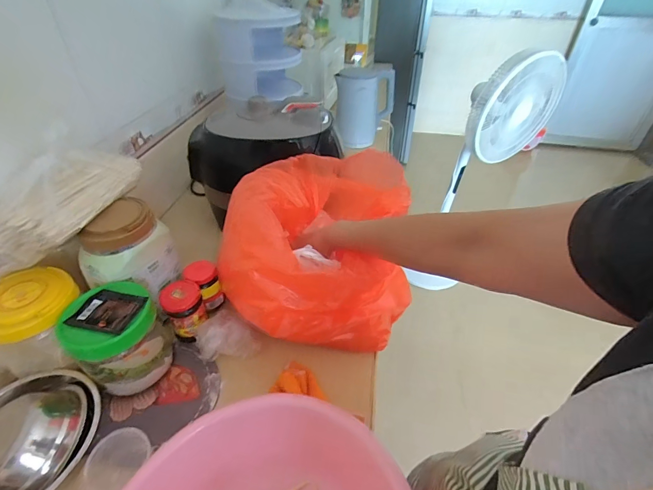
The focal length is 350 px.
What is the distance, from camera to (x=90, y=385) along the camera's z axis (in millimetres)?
508

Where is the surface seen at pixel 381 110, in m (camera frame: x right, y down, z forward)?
(0.201, -0.491, 1.271)

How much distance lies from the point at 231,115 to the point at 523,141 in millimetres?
1221

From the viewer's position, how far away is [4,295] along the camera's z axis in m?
0.50

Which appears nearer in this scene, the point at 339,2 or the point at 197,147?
the point at 197,147

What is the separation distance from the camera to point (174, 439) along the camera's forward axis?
0.40 m

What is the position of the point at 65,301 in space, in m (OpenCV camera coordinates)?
(-0.386, 0.084, 0.514)

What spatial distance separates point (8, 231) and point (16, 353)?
0.18 meters

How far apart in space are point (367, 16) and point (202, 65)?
4.372 feet

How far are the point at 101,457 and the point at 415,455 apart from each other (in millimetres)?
1039

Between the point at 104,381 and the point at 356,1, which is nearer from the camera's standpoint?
the point at 104,381

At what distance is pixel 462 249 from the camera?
379mm

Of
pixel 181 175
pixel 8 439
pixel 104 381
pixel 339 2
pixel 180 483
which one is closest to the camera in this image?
pixel 180 483

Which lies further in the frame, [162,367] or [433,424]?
[433,424]

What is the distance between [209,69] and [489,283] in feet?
3.34

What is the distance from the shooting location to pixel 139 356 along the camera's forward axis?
1.638ft

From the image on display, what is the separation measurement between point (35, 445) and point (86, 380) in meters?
0.09

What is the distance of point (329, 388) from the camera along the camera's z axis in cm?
59.1

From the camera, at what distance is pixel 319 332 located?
52.0cm

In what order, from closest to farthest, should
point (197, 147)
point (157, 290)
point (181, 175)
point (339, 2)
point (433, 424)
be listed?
1. point (157, 290)
2. point (197, 147)
3. point (181, 175)
4. point (433, 424)
5. point (339, 2)

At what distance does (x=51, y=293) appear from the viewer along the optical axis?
0.51 meters

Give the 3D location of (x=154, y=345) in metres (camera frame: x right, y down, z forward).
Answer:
(-0.262, 0.154, 0.530)

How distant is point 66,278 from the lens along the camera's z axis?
535 mm
